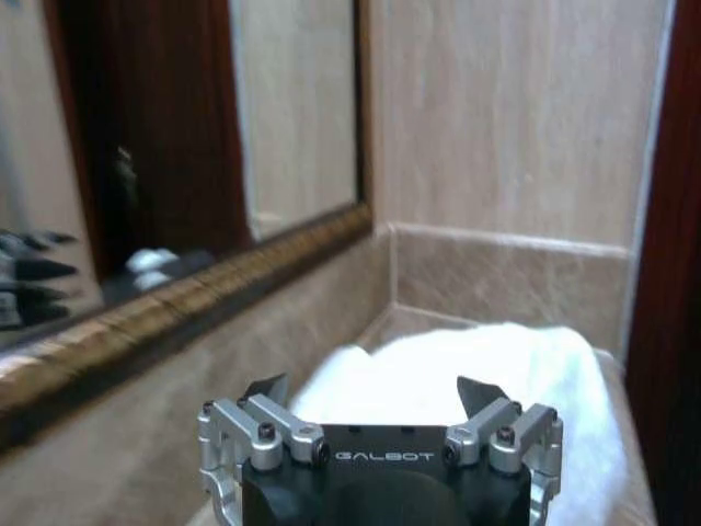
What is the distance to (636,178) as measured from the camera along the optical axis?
47.1 centimetres

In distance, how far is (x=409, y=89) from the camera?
0.59 meters

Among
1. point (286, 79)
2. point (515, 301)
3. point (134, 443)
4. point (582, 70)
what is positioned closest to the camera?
point (134, 443)

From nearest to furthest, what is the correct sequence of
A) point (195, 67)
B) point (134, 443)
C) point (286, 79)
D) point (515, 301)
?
point (134, 443)
point (515, 301)
point (286, 79)
point (195, 67)

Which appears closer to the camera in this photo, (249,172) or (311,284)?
(311,284)

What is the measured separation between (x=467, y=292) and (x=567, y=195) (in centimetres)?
18.1

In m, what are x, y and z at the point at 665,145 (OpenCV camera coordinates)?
(0.383, -0.112, 0.440)

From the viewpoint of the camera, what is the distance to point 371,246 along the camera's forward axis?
0.57m

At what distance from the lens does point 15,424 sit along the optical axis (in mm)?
197

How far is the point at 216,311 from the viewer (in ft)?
1.00

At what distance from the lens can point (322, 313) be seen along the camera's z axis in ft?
1.49

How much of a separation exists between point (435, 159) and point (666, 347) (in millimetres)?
374

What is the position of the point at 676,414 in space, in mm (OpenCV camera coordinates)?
(434, 151, 482)

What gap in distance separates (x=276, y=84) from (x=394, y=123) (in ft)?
0.78

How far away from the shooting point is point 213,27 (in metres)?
0.71

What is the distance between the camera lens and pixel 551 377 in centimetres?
26.9

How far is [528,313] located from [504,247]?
0.09 m

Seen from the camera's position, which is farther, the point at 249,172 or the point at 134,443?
the point at 249,172

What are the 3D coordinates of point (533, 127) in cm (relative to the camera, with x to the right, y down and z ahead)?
(25.9, -15.1, 51.8)

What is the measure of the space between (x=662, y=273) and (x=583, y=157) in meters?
0.15

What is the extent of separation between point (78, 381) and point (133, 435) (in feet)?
0.17

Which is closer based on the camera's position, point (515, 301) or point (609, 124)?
point (609, 124)

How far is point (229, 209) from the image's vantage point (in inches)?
29.47
